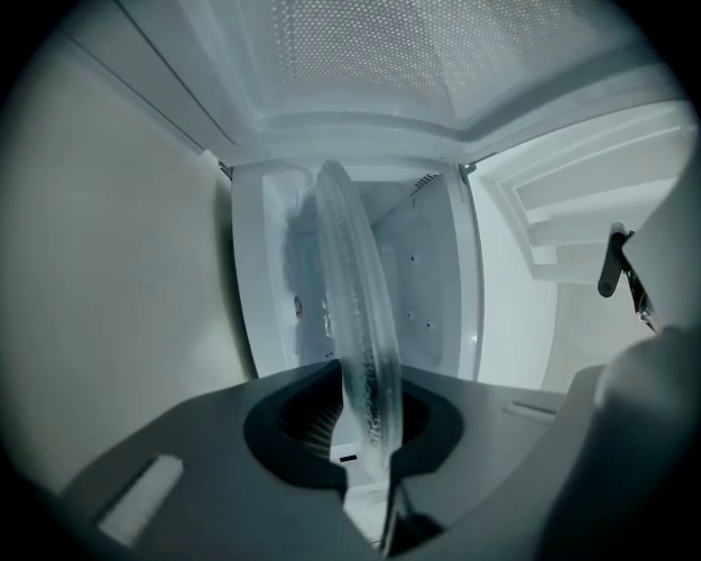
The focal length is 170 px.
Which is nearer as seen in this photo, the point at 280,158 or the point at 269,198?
the point at 280,158

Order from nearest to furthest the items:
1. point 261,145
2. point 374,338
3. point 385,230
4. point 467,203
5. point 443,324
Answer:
point 374,338 < point 261,145 < point 467,203 < point 443,324 < point 385,230

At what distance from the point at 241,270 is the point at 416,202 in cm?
21.0

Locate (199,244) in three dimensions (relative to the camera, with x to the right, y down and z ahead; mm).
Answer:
(-115, -28, 102)

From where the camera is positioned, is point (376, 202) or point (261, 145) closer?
point (261, 145)

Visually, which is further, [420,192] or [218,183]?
[420,192]

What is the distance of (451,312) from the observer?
16.4cm

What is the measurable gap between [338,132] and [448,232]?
0.14 metres

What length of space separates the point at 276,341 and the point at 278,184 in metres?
0.14

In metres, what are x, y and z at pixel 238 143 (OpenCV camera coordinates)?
(-0.074, -0.091, 0.082)

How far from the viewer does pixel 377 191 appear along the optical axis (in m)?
0.20

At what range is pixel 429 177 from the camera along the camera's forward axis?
0.15 meters

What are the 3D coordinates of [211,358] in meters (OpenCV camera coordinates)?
(-0.106, 0.059, 0.101)

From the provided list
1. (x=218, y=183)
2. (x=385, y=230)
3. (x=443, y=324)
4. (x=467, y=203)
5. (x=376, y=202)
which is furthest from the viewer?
(x=385, y=230)

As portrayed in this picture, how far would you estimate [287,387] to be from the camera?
6.7cm

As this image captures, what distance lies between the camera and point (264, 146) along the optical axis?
0.09 m

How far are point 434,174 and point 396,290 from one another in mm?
230

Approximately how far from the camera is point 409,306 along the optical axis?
11.29 inches

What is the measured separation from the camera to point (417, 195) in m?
0.19

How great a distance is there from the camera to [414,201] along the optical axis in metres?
0.20

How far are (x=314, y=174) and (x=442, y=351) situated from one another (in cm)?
23.7

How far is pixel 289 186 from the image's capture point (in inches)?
5.71

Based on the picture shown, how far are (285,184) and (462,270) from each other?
189mm
